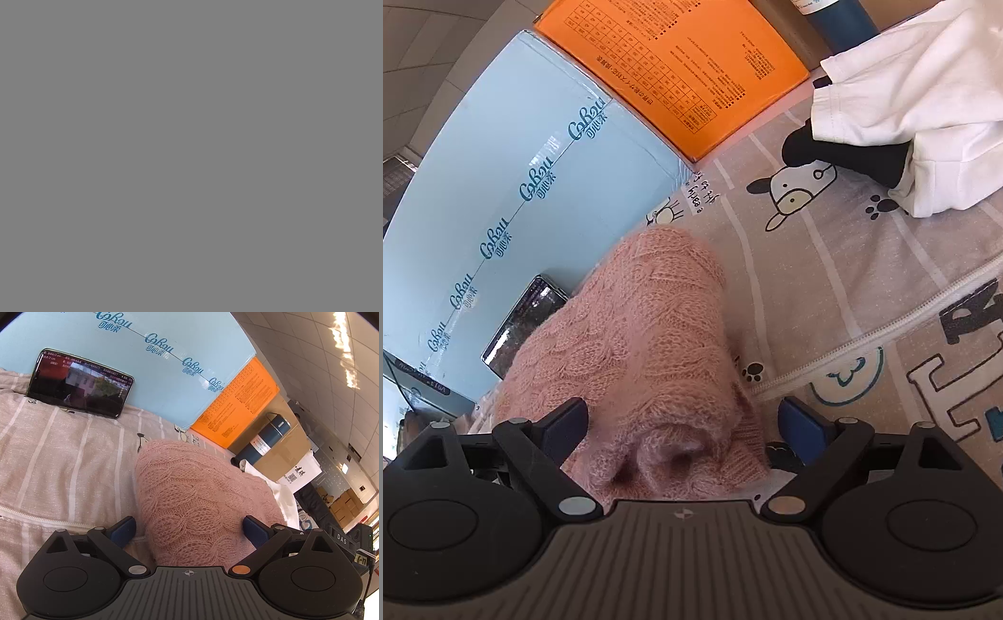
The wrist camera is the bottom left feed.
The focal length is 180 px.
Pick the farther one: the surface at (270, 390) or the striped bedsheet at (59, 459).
the surface at (270, 390)

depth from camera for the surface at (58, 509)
~10 centimeters

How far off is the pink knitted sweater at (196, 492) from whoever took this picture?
~13 centimeters

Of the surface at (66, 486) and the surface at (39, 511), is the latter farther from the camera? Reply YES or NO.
NO

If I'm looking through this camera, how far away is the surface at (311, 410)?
~438 centimeters

